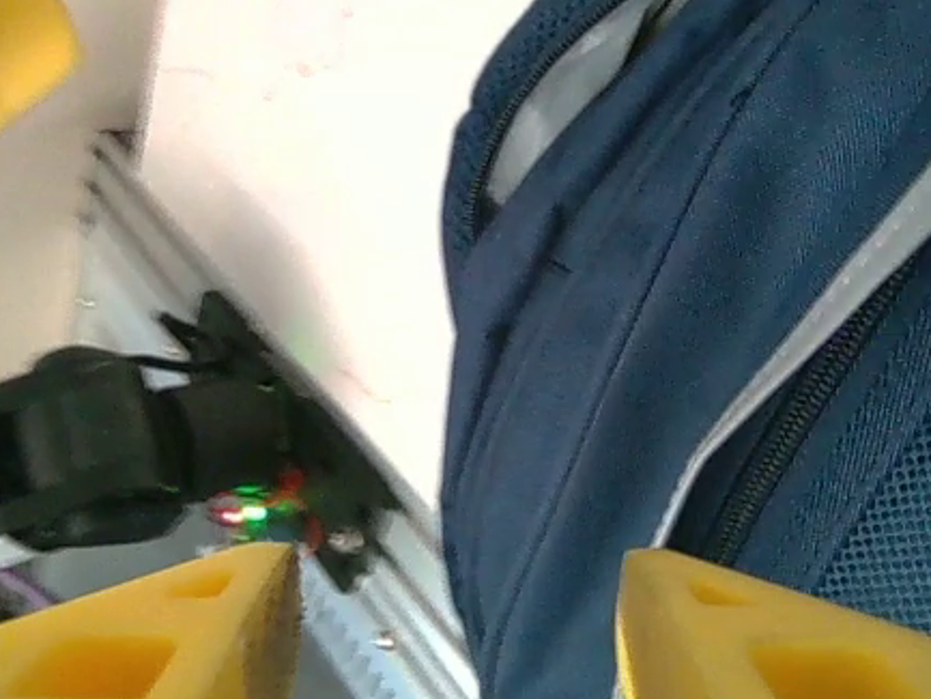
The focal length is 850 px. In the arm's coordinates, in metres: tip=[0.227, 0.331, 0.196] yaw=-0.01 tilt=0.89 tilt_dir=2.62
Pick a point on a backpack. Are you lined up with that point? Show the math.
Backpack: pixel (794, 181)
Spot straight below the gripper: (853, 431)
Offset right in the image ≈ -0.014 m
Offset up in the image ≈ 0.049 m
Image right, in the arm's axes = (cos(yaw), sin(yaw)) = (cos(-0.01), sin(-0.01)) = (1.000, -0.010)
Image up, in the arm's axes = (-sin(yaw), cos(yaw)) = (0.010, 1.000)
Move = offset right * image right + offset up * image up = -0.014 * (1.000, -0.010) + 0.049 * (0.010, 1.000) = (-0.014, 0.049) m
Target = tip + move = (0.227, 0.331) + (-0.014, 0.049) = (0.213, 0.380) m
Distance to move = sqrt((-0.014)^2 + 0.049^2) = 0.051 m
Lined up (within 0.02 m)? 0.051 >= 0.02, so no
